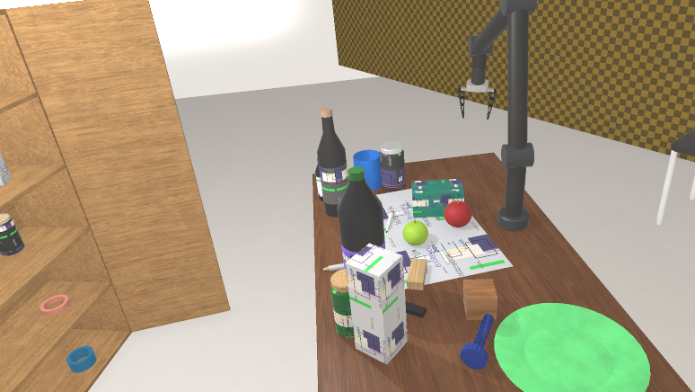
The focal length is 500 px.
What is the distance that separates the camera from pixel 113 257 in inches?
84.59

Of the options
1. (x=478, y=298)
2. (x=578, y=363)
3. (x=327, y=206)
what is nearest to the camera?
(x=578, y=363)

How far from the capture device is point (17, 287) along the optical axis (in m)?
1.742

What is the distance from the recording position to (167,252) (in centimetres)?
219.0

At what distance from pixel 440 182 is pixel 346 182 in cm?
25.6

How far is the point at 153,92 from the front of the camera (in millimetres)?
1878

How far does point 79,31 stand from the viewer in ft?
5.702

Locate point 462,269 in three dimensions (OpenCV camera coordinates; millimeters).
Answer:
(264, 167, 1147)

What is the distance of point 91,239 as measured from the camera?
2.089 meters

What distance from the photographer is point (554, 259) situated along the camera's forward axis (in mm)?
1145

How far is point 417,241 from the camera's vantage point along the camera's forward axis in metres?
1.218

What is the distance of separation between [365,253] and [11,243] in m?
1.629

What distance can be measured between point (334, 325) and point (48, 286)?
1.724 metres

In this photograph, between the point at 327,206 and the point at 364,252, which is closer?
the point at 364,252

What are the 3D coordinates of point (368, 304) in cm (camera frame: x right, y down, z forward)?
(3.7, 18.9, 88.3)

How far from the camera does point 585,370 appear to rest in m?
0.865

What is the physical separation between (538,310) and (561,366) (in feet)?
0.435

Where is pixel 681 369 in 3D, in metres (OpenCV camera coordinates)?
(1.239, 0.642, 1.848)

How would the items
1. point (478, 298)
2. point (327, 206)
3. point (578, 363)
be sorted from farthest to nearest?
point (327, 206), point (478, 298), point (578, 363)

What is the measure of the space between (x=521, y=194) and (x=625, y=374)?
48.8cm

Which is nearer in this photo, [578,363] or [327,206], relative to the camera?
[578,363]

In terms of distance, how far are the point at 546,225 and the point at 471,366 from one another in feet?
1.706
